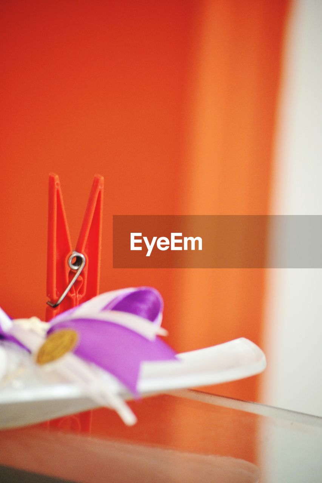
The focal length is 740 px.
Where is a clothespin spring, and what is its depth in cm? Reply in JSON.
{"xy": [72, 266], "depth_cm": 25.8}
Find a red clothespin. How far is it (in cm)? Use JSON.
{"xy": [73, 263], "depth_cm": 26.1}
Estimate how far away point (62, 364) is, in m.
0.191
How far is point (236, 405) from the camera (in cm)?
30.3
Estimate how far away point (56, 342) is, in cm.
19.4
